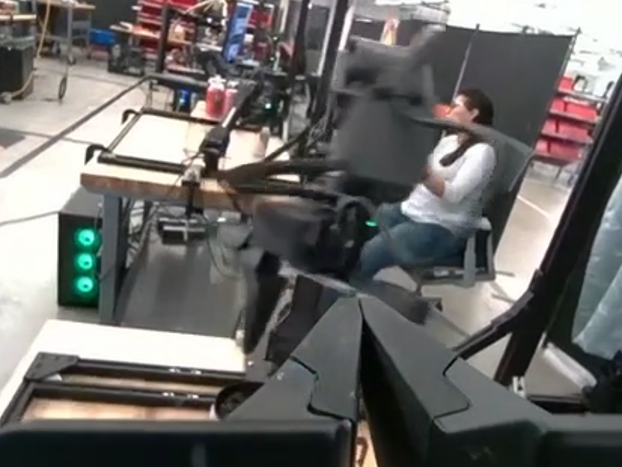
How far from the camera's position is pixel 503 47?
394.5 centimetres

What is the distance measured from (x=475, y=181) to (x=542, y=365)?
45.22 inches

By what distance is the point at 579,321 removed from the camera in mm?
2427

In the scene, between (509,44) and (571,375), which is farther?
(509,44)

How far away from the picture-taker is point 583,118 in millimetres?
4710

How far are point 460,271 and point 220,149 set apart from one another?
4.170ft

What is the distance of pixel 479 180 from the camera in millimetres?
2110

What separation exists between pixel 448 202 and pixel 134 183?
4.406 feet

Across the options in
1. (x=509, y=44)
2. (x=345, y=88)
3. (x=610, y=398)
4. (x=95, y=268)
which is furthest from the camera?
(x=509, y=44)

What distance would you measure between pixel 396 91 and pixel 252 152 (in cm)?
165.6

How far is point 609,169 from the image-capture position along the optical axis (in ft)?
2.134

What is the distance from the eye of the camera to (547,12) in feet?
15.557

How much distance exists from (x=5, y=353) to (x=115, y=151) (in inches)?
36.20

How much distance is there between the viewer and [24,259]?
2.533 meters

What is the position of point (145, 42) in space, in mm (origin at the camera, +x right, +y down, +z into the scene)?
(-1922, -2212, 5669)

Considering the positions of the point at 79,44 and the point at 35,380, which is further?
the point at 79,44

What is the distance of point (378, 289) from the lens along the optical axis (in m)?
0.339

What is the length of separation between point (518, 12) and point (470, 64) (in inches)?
37.86

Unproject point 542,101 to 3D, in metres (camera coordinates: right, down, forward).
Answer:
(1.543, -0.876, 3.213)

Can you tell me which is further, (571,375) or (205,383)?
(571,375)

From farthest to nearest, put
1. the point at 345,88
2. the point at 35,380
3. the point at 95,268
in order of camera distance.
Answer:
the point at 95,268 → the point at 35,380 → the point at 345,88

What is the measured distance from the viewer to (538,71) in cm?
338.9

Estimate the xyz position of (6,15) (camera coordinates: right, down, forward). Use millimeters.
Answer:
(-3005, -2151, 4814)
